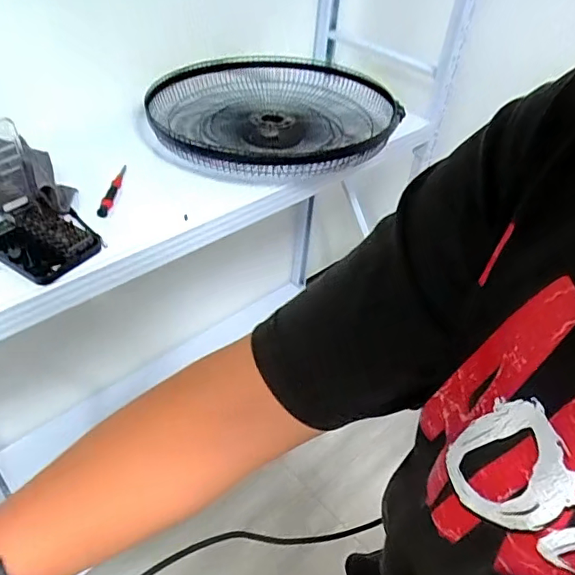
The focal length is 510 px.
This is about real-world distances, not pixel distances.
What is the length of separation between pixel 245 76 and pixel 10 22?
60.3 cm

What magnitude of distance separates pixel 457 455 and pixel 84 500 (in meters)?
0.212

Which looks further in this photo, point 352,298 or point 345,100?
point 345,100

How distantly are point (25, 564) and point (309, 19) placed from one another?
1.462m

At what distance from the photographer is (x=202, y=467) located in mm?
310

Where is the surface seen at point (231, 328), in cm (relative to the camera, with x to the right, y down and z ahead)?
(-18.3, 13.3, 167.4)

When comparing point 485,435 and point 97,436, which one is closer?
point 485,435

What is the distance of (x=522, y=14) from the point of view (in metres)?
1.206

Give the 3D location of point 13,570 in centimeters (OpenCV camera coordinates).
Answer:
(-15.5, 16.0, 28.9)

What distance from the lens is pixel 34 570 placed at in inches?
11.44

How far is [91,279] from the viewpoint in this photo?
73.3 centimetres

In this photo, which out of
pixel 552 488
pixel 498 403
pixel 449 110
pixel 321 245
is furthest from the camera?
pixel 321 245

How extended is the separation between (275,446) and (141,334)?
133.3 cm

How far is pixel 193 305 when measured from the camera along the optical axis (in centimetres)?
166.4

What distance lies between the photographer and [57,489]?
0.991ft

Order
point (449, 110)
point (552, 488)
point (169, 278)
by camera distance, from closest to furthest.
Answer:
1. point (552, 488)
2. point (449, 110)
3. point (169, 278)

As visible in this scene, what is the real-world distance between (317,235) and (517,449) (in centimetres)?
166.6

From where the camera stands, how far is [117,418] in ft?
1.041

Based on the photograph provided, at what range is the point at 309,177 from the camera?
0.924 metres

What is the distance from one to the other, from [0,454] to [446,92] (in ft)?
4.685

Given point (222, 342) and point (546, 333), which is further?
point (222, 342)

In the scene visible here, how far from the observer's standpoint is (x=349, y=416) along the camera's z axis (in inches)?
11.98

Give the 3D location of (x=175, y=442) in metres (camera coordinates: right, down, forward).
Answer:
(-0.067, 0.093, 0.306)
